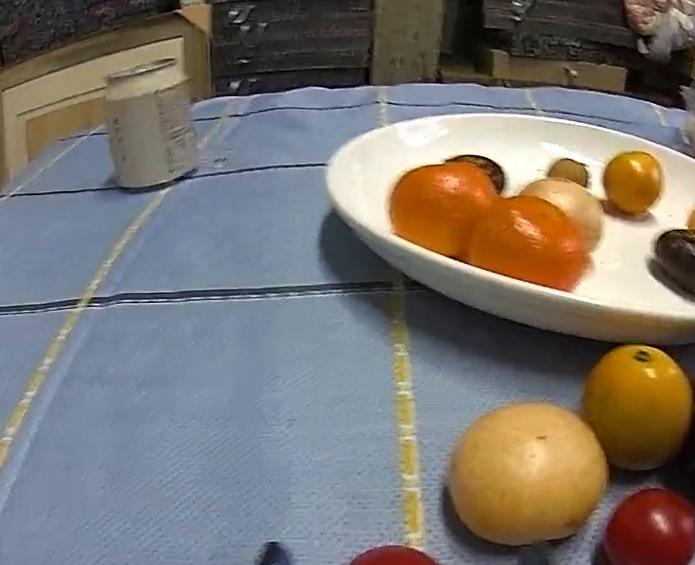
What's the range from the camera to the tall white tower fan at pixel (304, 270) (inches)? not visible
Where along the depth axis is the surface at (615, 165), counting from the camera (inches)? ~11.3 in
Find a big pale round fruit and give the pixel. (526, 474)
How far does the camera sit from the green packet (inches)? not found
